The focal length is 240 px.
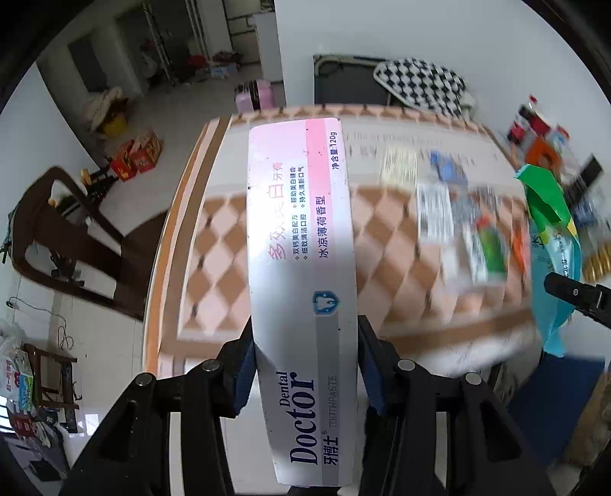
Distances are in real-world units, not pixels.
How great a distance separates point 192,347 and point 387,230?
0.366 metres

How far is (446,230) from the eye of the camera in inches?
14.47

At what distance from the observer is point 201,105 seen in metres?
2.049

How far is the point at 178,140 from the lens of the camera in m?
1.742

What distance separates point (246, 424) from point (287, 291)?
1042mm

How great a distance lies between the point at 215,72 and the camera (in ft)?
7.752

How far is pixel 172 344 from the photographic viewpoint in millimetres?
307

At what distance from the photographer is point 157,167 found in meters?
1.592

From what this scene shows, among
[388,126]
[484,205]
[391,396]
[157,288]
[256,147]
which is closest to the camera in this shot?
[391,396]

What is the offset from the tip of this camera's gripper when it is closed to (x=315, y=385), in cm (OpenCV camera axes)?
(0.4, 2.1, -3.8)

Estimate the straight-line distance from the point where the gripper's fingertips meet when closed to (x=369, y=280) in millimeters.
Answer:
230

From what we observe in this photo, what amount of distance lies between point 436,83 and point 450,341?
1181 mm

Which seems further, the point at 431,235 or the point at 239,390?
the point at 431,235

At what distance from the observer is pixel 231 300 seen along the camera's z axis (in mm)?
337

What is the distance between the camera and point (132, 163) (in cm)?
148.6

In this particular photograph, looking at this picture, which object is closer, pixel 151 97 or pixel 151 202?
pixel 151 202

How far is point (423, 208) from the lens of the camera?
1.264 feet

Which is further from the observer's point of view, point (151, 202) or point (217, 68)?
point (217, 68)

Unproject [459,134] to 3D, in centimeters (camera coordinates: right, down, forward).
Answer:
(45.6, -37.5, 51.5)

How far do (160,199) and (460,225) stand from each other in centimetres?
175.8

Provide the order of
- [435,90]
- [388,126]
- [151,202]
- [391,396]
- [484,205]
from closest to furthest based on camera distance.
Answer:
1. [391,396]
2. [484,205]
3. [388,126]
4. [435,90]
5. [151,202]

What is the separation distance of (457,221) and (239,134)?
54.8cm

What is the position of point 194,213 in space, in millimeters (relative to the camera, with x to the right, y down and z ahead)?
(-221, -91, 416)

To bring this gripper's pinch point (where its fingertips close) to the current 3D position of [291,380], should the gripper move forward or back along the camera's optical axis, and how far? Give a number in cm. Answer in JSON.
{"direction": "back", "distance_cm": 3.7}

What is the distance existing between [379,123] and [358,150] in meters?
0.152

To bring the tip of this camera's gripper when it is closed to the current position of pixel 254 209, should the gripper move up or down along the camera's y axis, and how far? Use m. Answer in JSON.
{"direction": "up", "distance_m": 0.056}

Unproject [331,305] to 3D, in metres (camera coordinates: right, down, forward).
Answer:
(0.010, 0.019, 0.094)
